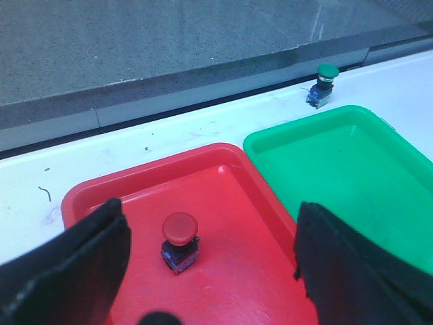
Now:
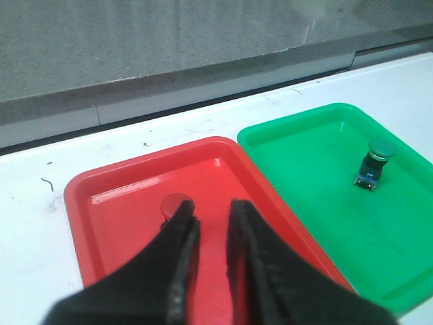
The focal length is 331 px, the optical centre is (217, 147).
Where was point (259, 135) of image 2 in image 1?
[266, 141]
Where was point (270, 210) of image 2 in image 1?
[277, 226]
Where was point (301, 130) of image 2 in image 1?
[310, 134]
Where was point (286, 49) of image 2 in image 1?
[297, 46]
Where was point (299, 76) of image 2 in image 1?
[309, 73]
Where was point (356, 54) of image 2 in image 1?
[370, 49]
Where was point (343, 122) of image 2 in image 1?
[354, 126]
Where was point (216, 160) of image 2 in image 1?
[221, 167]
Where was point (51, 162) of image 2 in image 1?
[48, 169]
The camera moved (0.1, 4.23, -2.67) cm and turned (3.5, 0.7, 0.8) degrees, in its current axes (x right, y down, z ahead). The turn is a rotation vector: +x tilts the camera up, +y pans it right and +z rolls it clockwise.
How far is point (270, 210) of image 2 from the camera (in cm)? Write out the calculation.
Match in image 1: (277, 226)
Lens distortion: small
Without the rotation = (277, 226) rotated by (-3.5, -0.7, -0.8) degrees = (275, 247)
Parallax in y = 247 - 210 = 37 px
Pixels from centre = 247 - 147 = 100 px
Depth = (focal length × move down - pixels from centre × move ahead) / parallax = (331 × 4.23 - 100 × (-2.67)) / 37 = (1400.13 - (-267)) / 37 = 1667.13 / 37 = 45.1 cm
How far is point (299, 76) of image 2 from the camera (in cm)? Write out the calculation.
Match in image 1: (309, 73)
Lens distortion: small
Without the rotation = (309, 73) rotated by (-3.5, -0.7, -0.8) degrees = (303, 93)
Parallax in y = 93 - 76 = 17 px
Pixels from centre = 93 - 147 = -54 px
Depth = (focal length × move down - pixels from centre × move ahead) / parallax = (331 × 4.23 - (-54) × (-2.67)) / 17 = (1400.13 - 144.18) / 17 = 1255.95 / 17 = 73.9 cm
